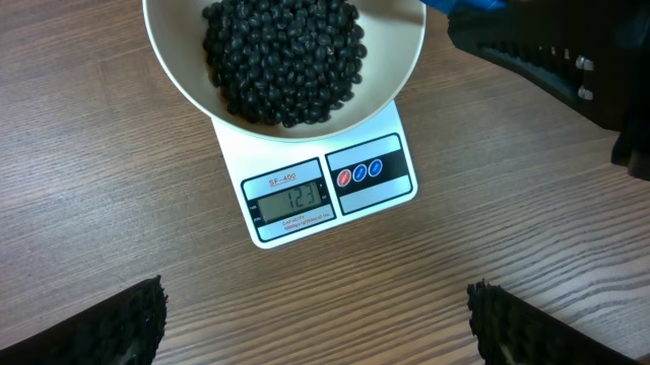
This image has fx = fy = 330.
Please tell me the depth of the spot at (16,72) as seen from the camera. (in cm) 26.8 cm.
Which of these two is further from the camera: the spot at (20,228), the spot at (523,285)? The spot at (523,285).
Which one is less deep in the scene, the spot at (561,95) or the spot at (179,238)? The spot at (561,95).
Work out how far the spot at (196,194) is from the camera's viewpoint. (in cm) 28.6 cm.
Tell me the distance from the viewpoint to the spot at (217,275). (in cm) 28.8 cm.
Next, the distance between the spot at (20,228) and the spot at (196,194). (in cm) 14.2 cm.
